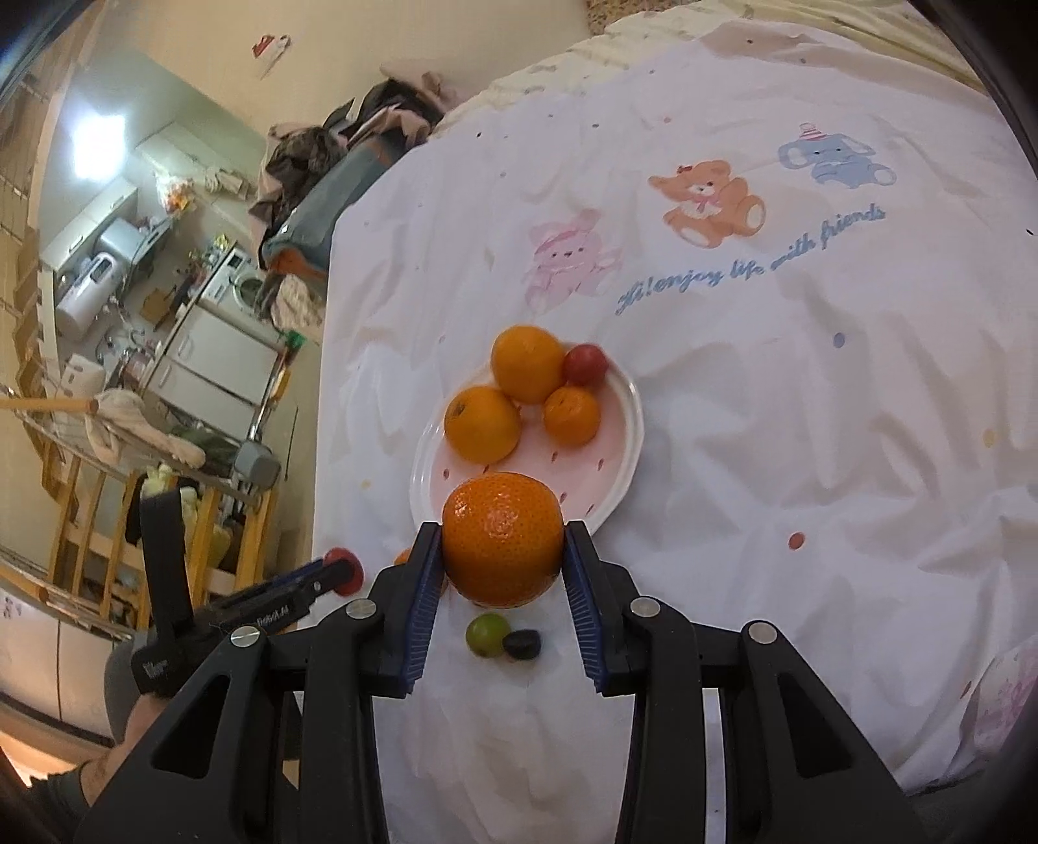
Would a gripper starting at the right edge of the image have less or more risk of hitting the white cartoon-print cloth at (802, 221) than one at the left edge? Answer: more
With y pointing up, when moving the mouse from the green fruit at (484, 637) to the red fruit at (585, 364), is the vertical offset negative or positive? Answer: positive
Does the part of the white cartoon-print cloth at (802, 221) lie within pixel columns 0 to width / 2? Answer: no
